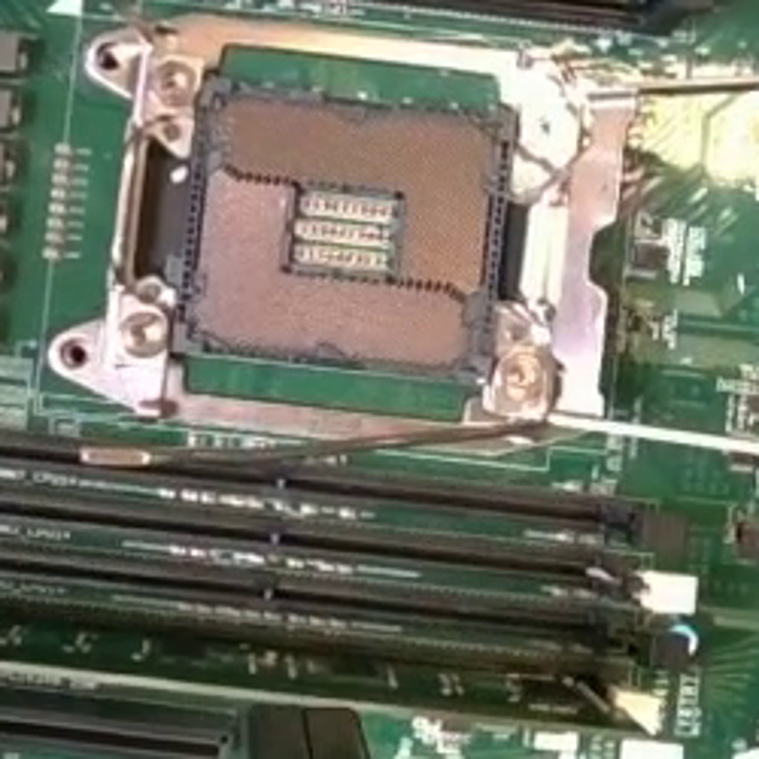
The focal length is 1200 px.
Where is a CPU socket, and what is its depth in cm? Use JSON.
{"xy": [323, 226], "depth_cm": 22.5}
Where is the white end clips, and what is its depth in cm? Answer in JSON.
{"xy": [669, 602], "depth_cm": 20.5}
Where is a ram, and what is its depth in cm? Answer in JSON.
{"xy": [217, 660], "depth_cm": 20.9}
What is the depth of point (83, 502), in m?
0.223
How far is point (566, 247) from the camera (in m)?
0.216
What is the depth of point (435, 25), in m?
0.227
